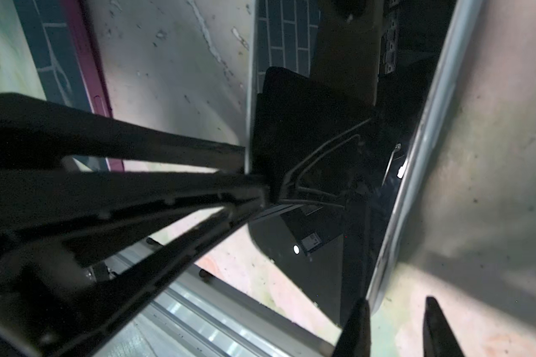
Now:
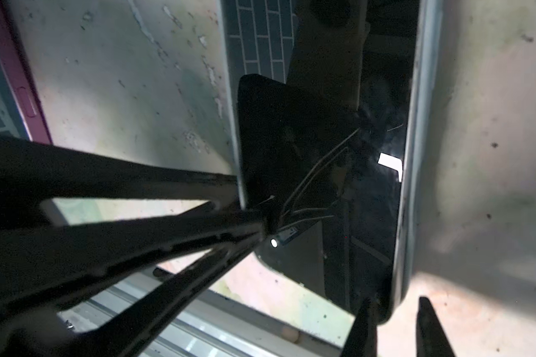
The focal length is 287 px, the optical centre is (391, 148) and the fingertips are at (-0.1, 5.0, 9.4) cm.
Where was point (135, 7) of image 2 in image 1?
[206, 28]
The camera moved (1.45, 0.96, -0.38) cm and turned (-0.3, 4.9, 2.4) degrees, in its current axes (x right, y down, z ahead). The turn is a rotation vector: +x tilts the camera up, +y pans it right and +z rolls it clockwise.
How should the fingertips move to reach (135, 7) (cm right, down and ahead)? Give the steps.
Match in image 1: (206, 28)
Lens distortion: small
Without the rotation = (206, 28) rotated by (0.3, -4.9, -2.4) degrees = (163, 27)
Parallax in x = 163 − 135 = 28 px
Pixels from centre = 163 − 391 = -228 px
Depth = (focal length × move right − pixels from centre × move ahead) / parallax = (287 × 1.45 − (-228) × (-0.38)) / 28 = (416.15 − 86.64) / 28 = 329.51 / 28 = 11.8 cm
Right of the camera ≈ -10.6 cm
Down from the camera ≈ -5.5 cm
From the fingertips = (right, down, depth) − fingertips = (-10.6, -5.5, 11.8) − (-0.1, 5.0, 9.4) = (-10.5, -10.5, 2.4) cm
Between the fingers? no
